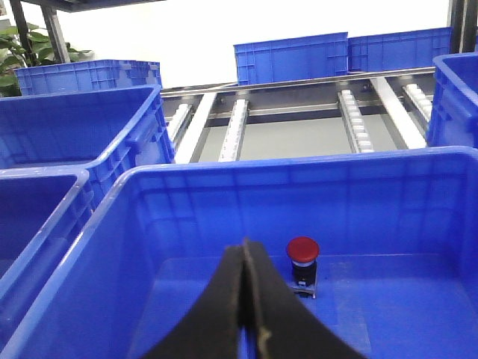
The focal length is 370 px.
Input: How far is the red button from the end effector fingertips?
[A] 63.6 centimeters
[B] 33.8 centimeters
[C] 119.8 centimeters
Output: [B] 33.8 centimeters
Input: Looking at the image, does the blue crate located at column 390, row 217 sit to the right of the end effector?
[A] Yes
[B] No
Output: [A] Yes
Input: Camera distance of the blue crate located at column 390, row 217?
[A] 47.2 centimeters
[B] 26.5 centimeters
[C] 150.0 centimeters
[D] 84.1 centimeters
Output: [A] 47.2 centimeters
